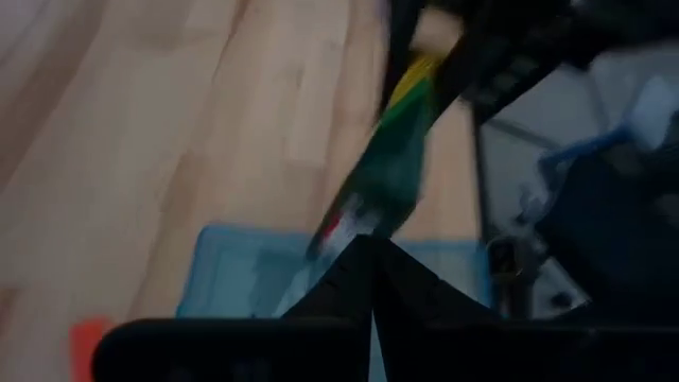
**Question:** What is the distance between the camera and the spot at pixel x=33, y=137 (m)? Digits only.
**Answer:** 0.276

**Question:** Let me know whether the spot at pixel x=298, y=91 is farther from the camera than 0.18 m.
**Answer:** yes

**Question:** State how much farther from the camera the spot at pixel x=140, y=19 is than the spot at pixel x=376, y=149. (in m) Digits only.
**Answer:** 0.219

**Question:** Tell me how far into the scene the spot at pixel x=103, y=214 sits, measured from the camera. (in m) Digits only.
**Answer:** 0.273

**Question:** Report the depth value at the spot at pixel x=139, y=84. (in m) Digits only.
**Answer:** 0.327

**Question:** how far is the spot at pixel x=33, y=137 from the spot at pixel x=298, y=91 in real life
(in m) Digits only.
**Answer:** 0.244

